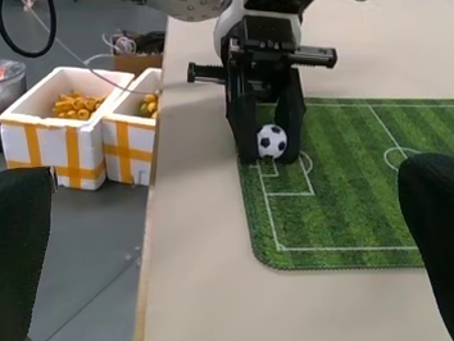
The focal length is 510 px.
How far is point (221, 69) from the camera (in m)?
0.392
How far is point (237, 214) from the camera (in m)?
0.292
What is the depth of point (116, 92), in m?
1.573
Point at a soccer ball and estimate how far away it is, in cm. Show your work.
Pixel: (272, 141)
Edge pixels: (272, 124), (272, 157)
Apparent size = 157 - 124 = 33 px
True size ~ 2.1 cm
Distance from the camera = focal length * true size / apparent size = 510 * 2.1 / 33 = 32.5 cm
